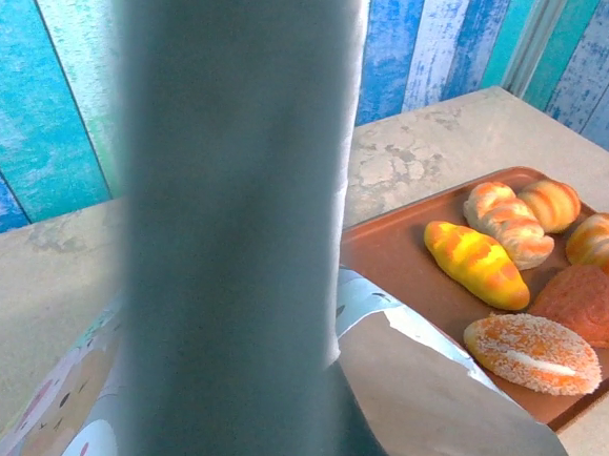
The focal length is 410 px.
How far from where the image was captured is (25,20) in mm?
373

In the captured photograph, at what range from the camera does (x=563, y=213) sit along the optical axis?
0.47m

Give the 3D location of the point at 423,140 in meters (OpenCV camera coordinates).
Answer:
(0.182, -0.134, 0.628)

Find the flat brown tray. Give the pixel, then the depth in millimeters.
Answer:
[392,252], 465 millimeters

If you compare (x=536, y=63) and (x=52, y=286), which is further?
(x=536, y=63)

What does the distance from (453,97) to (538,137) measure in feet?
0.55

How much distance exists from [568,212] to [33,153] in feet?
1.99

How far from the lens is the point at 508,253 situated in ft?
1.42

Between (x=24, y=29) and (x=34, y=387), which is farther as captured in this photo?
(x=24, y=29)

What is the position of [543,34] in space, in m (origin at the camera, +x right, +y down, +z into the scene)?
(0.417, -0.339, 0.709)

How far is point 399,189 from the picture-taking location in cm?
54.7

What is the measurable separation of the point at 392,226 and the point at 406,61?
0.978 feet

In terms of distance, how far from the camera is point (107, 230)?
47.2 cm

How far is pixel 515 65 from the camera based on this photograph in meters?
0.76

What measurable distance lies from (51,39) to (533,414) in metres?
0.56

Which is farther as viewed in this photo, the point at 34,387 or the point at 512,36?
the point at 512,36

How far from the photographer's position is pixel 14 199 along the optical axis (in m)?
0.47

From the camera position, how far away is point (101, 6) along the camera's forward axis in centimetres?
39.5
